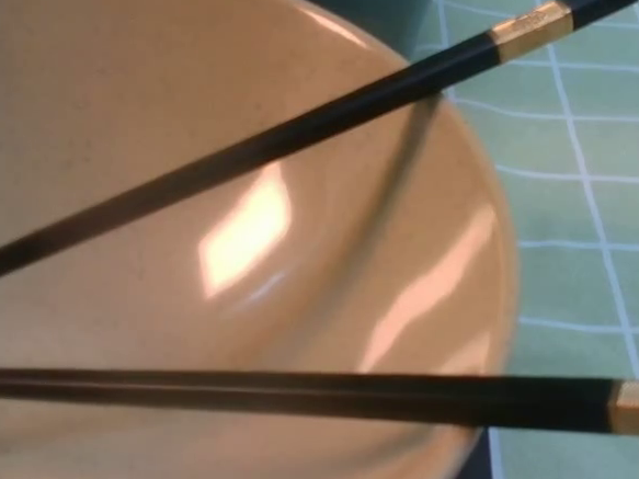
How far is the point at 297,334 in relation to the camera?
26.1cm

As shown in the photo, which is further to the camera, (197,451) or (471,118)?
(471,118)

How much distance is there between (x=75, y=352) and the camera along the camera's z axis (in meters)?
0.273

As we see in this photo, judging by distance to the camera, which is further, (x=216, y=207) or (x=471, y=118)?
(x=471, y=118)

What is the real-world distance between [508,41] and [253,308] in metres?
0.108

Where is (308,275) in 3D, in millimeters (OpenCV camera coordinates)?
(-3, 10, 264)

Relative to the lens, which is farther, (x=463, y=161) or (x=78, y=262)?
(x=78, y=262)

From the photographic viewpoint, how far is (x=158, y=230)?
11.10 inches

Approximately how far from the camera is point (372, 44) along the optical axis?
0.248 meters

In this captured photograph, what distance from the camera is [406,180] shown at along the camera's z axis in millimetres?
240

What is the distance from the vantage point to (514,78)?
410mm

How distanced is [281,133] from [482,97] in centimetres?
19.8

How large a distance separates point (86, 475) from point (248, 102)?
0.101 metres

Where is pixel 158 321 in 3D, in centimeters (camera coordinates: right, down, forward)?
(-4.2, 2.2, 27.4)

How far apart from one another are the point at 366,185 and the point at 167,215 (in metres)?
0.061

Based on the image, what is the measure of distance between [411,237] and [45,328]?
10.4cm

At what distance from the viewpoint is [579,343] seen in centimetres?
29.5

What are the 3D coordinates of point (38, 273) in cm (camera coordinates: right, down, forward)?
(-7.4, 0.9, 28.1)

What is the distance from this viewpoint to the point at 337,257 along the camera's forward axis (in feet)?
0.846

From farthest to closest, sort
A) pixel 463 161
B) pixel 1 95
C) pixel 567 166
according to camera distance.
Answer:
1. pixel 567 166
2. pixel 1 95
3. pixel 463 161

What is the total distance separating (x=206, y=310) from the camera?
273 millimetres

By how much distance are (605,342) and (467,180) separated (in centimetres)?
10.5

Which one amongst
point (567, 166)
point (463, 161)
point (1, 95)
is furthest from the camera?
point (567, 166)
